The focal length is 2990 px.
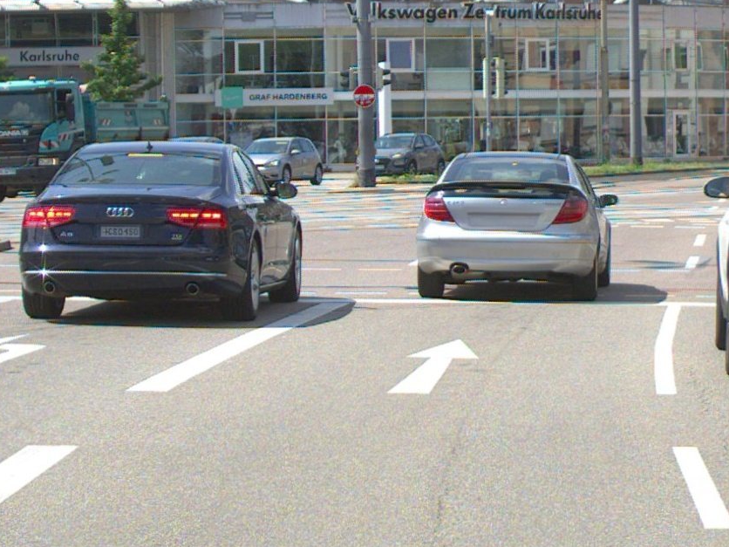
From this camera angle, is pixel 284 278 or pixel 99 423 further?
pixel 284 278

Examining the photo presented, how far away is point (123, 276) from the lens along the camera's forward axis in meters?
23.5

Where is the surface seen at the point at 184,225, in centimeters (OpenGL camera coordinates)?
(-140, 37, -2328)

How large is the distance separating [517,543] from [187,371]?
7.94 metres

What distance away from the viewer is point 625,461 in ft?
46.6

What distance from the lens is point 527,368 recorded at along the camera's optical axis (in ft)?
65.3

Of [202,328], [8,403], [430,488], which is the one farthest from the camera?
[202,328]

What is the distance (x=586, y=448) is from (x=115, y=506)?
3257 mm

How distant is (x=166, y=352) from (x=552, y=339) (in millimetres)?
3470

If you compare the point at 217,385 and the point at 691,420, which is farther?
the point at 217,385

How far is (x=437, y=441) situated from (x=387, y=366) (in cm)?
477

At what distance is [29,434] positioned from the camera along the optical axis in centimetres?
1517

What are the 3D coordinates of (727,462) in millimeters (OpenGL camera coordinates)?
(1725, -890, -14194)

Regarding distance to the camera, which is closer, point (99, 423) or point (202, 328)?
point (99, 423)

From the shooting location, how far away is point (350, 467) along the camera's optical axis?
13.9 m

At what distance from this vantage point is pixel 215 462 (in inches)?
552

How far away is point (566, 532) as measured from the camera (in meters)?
11.9

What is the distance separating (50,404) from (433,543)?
585 cm

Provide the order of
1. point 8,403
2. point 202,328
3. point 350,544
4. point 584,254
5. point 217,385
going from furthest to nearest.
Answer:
point 584,254 → point 202,328 → point 217,385 → point 8,403 → point 350,544

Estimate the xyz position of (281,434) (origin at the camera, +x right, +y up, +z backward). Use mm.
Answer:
(-423, -813, -15165)

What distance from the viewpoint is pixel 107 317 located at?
81.2ft

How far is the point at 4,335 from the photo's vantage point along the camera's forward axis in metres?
22.4

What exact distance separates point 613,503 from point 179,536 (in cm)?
217
